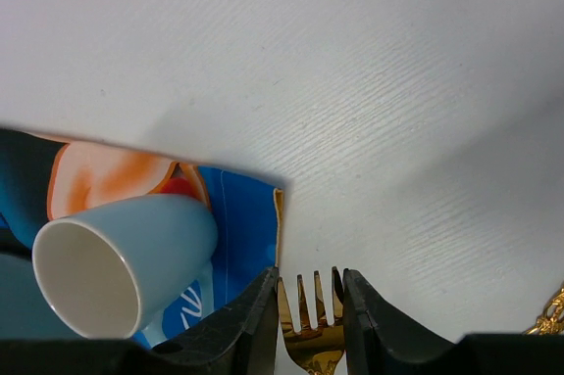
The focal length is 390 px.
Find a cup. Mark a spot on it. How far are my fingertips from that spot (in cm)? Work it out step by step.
Where the fingertips would meet: pixel (310, 276), depth ≈ 14.9 cm
Cup: pixel (110, 277), depth ≈ 26.2 cm
Ahead = object depth − fingertip depth = 26.2 − 14.9 = 11.3 cm
Right of the fingertips ≈ -13.7 cm
Down from the fingertips ≈ 1.7 cm
Distance = √(ahead² + right² + down²) = √(11.3² + (-13.7)² + 1.7²) = 17.8 cm
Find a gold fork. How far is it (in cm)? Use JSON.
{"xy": [317, 349], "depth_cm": 15.9}
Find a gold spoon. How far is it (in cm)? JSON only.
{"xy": [559, 307], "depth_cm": 23.9}
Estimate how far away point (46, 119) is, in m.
0.332
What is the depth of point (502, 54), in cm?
20.9
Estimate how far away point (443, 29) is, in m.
0.215
